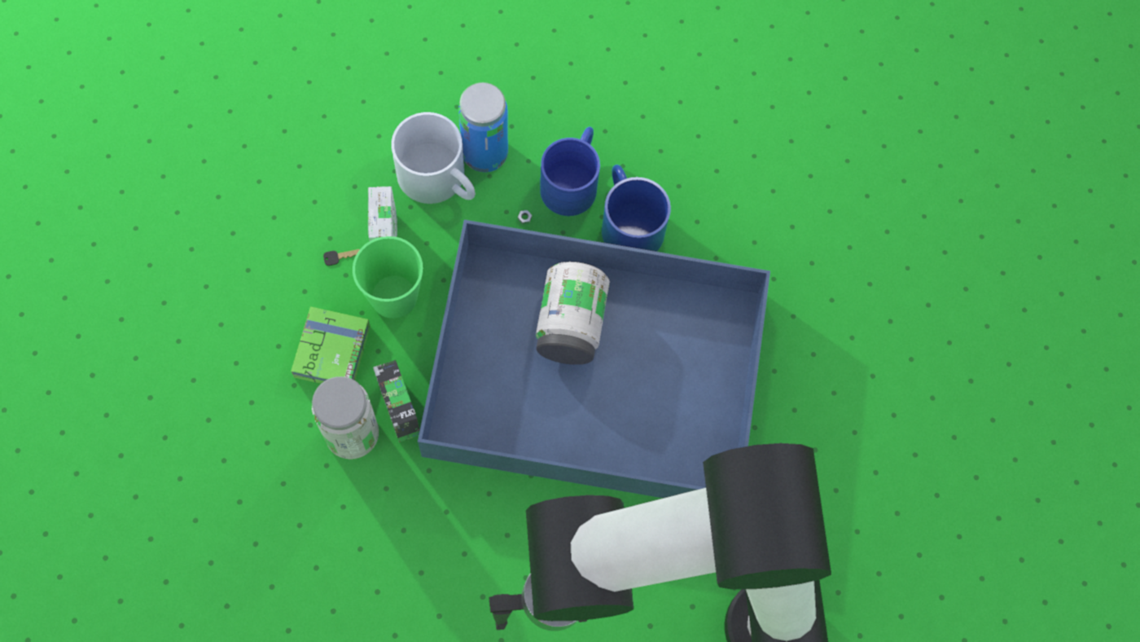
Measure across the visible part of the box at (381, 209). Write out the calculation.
Real size ≈ 6.6 cm
Edge pixels: (381, 187), (383, 236)
Apparent size = sqrt((383 - 381)^2 + (236 - 187)^2) = 49 px
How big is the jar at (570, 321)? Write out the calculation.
Real size ≈ 12.9 cm
Edge pixels: (563, 362), (581, 263)
Apparent size = sqrt((581 - 563)^2 + (362 - 263)^2) = 101 px
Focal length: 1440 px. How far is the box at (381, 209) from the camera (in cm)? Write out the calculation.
Depth = focal length * real size / apparent size = 1440 * 6.6 / 49 = 194.0 cm
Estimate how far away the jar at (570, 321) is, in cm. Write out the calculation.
Depth = focal length * real size / apparent size = 1440 * 12.9 / 101 = 183.9 cm
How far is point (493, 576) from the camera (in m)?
1.781
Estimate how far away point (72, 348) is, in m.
1.862
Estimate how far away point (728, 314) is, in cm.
190.6
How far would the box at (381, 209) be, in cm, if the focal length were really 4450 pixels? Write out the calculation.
Depth = focal length * real size / apparent size = 4450 * 6.6 / 49 = 599.4 cm
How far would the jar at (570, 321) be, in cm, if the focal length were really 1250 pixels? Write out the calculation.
Depth = focal length * real size / apparent size = 1250 * 12.9 / 101 = 159.7 cm
